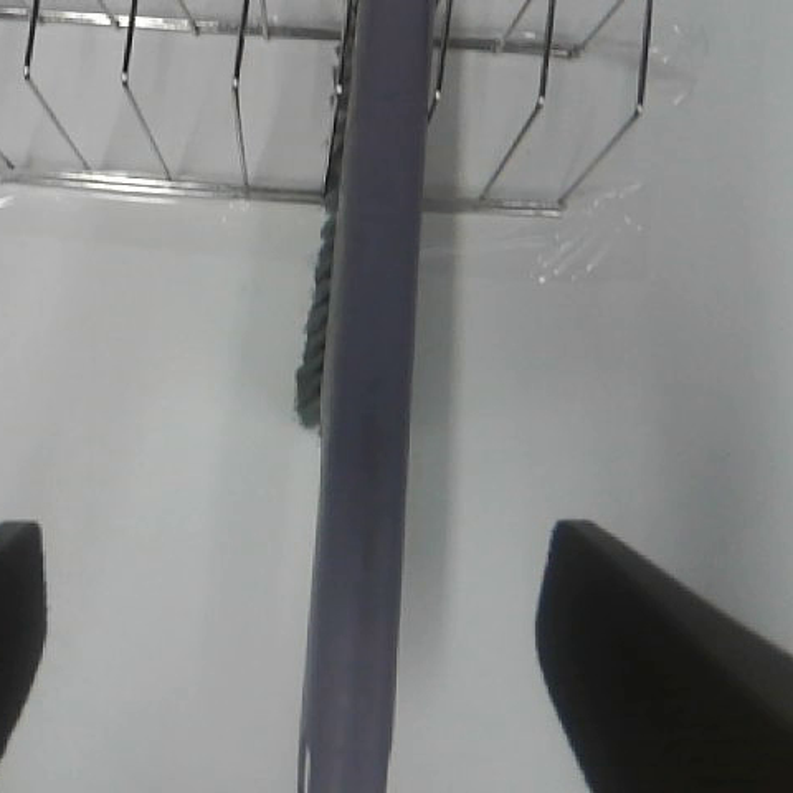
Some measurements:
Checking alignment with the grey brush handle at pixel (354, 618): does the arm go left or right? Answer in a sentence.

In this image, the grey brush handle at pixel (354, 618) sits on the gripper's right.

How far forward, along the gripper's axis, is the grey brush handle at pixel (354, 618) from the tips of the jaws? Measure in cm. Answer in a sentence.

Measured along the approach axis, the fingertips are short of the grey brush handle at pixel (354, 618) by 10.3 cm.

